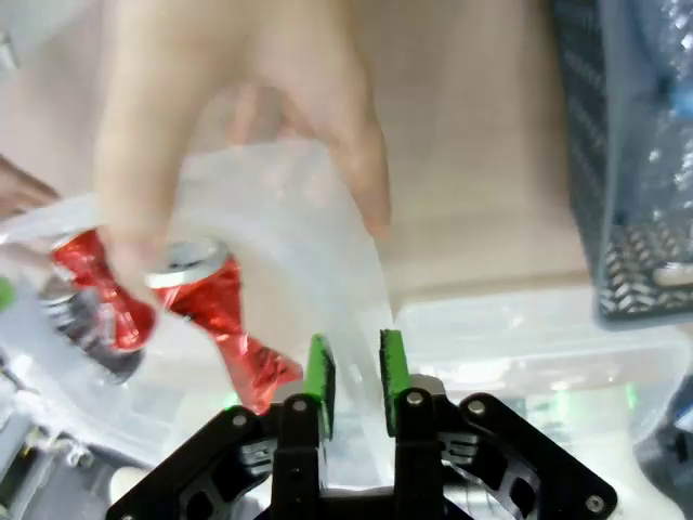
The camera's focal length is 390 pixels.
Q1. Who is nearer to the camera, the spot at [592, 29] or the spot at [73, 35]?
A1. the spot at [592, 29]

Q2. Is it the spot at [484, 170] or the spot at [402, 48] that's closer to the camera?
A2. the spot at [402, 48]

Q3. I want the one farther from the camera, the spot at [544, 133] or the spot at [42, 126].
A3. the spot at [42, 126]

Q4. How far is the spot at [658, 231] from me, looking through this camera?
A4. roughly 272 millimetres

